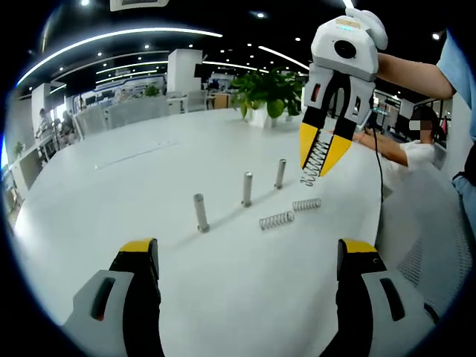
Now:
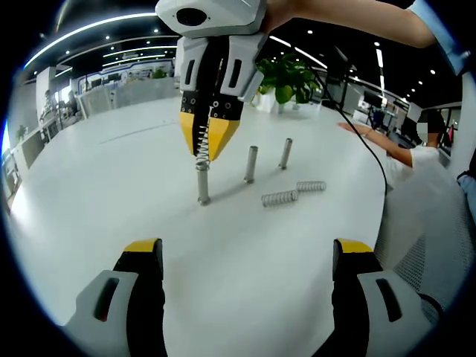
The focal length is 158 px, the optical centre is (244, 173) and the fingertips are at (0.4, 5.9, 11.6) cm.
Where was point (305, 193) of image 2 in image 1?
[301, 211]
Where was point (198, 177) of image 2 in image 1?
[195, 207]
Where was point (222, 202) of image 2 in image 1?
[221, 228]
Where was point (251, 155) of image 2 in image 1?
[246, 181]
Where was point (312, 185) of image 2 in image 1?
[308, 203]
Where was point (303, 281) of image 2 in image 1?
[304, 294]
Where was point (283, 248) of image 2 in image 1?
[282, 268]
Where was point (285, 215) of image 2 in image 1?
[283, 236]
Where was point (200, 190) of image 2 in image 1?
[199, 218]
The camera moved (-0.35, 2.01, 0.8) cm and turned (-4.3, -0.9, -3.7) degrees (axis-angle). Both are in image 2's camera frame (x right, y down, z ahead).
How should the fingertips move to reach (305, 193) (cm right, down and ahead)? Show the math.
In image 1: (301, 211)
Lens distortion: small
With the camera's turn undone = (301, 211) rotated by (4.3, 0.9, 3.7) degrees = (301, 202)
Disparity in y = 202 - 193 = 9 px, too small to triangulate
Estimated depth ≈ 24.3 cm
Right of the camera ≈ 10.0 cm
Down from the camera ≈ 3.2 cm
Offset = (right, down, depth) - fingertips = (10.0, 3.2, 24.3) - (0.4, 5.9, 11.6) = (9.6, -2.7, 12.7) cm
Between the fingers? no
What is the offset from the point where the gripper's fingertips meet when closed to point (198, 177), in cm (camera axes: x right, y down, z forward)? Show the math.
In image 1: (195, 207)
Lens distortion: too large to triangulate
Estimated depth ≈ 17.4 cm
Right of the camera = (x - centre x) × depth / focal length = (198 - 244) × 17.4 / 158 = -5.1 cm
Down from the camera = (y - centre y) × depth / focal length = (177 - 173) × 17.4 / 158 = 0.4 cm
Offset = (right, down, depth) - fingertips = (-5.1, 0.4, 17.4) - (0.4, 5.9, 11.6) = (-5.5, -5.5, 5.8) cm
Between the fingers? no
